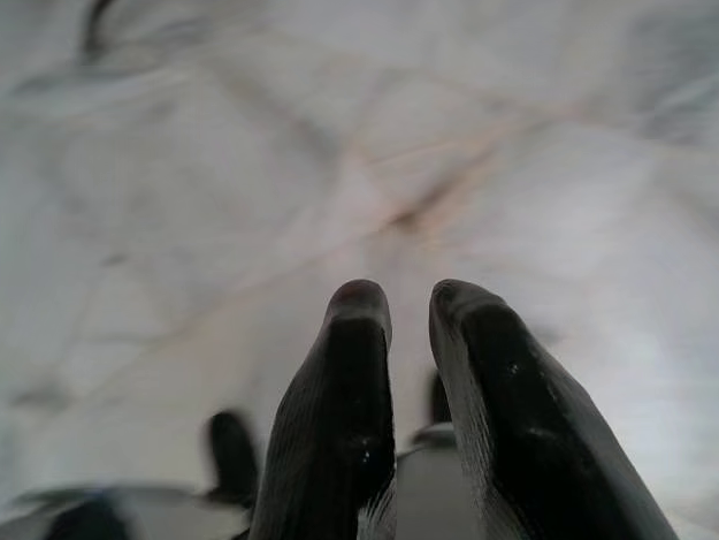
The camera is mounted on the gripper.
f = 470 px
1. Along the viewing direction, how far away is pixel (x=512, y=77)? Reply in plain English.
Seen from the camera, pixel (x=512, y=77) lies at a depth of 30.4in.
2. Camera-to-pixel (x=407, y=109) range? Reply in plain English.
Pixel (x=407, y=109) lies at roughly 30.5in from the camera.
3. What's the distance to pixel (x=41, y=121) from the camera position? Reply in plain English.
From the lens, pixel (x=41, y=121) is about 34.2in away.
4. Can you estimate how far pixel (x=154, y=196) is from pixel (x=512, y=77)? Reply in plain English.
The straight-line distance between pixel (x=512, y=77) and pixel (x=154, y=196) is 25.6in.
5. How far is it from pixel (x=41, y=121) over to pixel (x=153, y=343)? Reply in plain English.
The actual distance between pixel (x=41, y=121) and pixel (x=153, y=343) is close to 19.1in.
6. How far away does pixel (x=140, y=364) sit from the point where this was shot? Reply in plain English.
From where the picture was taken, pixel (x=140, y=364) is about 30.6in away.
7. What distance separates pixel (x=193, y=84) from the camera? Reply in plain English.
Pixel (x=193, y=84) is at a depth of 32.8in.
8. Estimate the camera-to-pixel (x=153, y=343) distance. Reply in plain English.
Seen from the camera, pixel (x=153, y=343) lies at a depth of 30.7in.
